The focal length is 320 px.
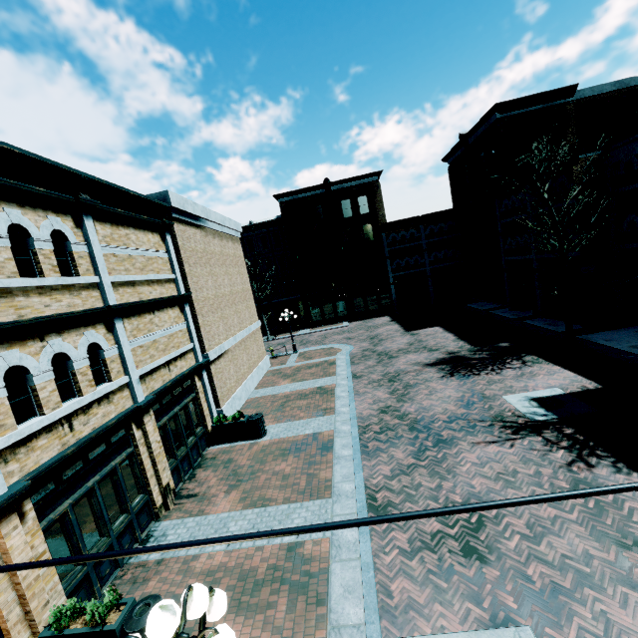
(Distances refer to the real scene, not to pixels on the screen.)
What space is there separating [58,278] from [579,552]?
480 inches

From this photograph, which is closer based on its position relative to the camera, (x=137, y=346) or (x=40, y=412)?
(x=40, y=412)

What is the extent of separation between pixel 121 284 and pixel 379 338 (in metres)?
19.7

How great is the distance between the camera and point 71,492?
274 inches

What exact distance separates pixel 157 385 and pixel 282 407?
6656mm

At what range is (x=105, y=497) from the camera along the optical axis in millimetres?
7863

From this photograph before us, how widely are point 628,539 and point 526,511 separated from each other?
1.63 m

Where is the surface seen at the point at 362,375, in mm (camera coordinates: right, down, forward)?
(2451, 3184, 18031)

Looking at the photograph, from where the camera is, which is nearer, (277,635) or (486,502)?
(486,502)

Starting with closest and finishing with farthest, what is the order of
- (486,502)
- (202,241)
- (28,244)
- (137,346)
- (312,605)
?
(486,502)
(312,605)
(28,244)
(137,346)
(202,241)

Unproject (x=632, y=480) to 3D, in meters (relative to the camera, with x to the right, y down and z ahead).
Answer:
(7.23, 3.74, 7.36)

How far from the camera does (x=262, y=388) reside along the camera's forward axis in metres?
19.0

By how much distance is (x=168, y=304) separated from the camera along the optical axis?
38.8 feet

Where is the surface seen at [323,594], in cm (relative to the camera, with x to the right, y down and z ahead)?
(9, 527, 609)

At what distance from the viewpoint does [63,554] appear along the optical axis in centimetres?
661

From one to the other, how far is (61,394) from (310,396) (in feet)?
35.2

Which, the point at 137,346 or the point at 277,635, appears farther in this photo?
the point at 137,346

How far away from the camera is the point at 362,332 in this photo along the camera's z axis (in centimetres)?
2938

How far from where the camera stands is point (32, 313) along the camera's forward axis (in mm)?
6637

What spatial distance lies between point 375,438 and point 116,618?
26.5 ft

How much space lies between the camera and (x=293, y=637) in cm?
547

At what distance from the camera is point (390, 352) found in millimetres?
21344

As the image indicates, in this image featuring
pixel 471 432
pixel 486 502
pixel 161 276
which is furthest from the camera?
pixel 161 276
